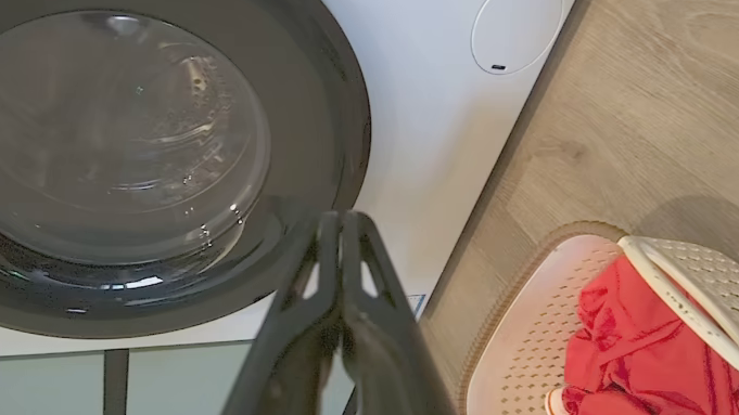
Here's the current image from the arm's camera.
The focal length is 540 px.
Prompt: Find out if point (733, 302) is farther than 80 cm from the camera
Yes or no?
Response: No.

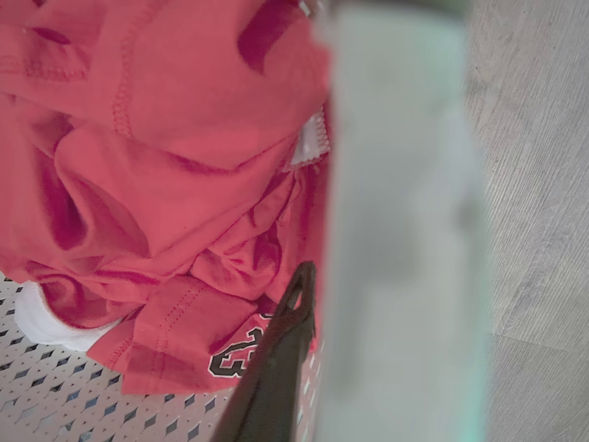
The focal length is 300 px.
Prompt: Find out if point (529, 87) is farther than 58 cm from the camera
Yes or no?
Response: No.

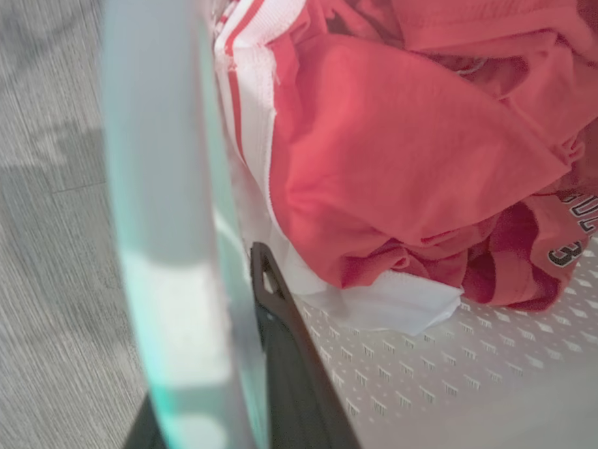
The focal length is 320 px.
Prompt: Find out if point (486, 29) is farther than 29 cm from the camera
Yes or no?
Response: No.

